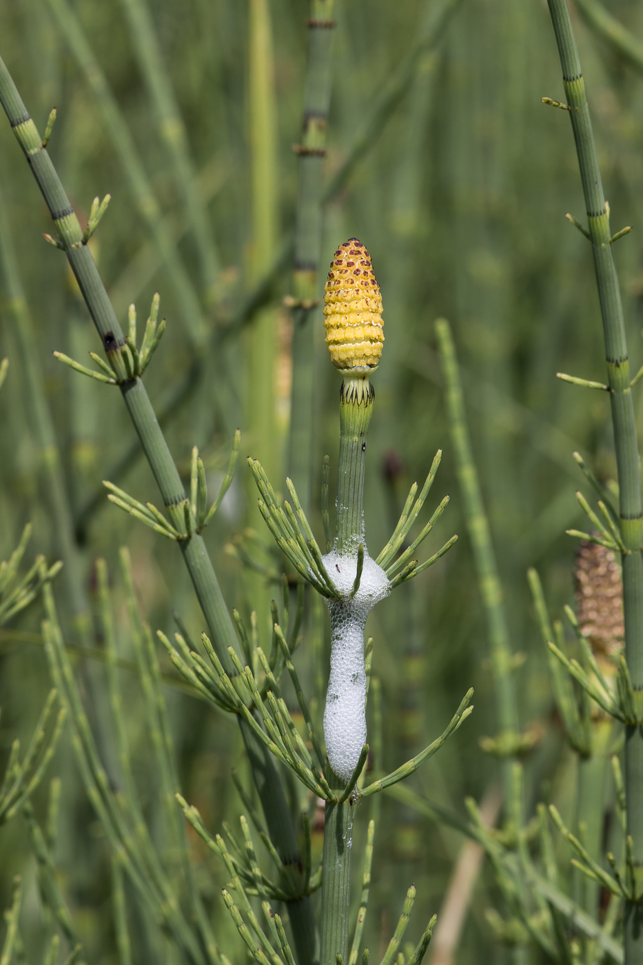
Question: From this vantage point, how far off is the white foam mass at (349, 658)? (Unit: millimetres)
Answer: 201

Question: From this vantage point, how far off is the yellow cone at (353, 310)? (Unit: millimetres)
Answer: 185

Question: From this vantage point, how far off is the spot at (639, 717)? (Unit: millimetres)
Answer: 226

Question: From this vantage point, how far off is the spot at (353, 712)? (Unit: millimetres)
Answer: 202

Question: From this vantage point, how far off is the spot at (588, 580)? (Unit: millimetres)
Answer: 273

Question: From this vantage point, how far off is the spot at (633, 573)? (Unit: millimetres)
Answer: 224

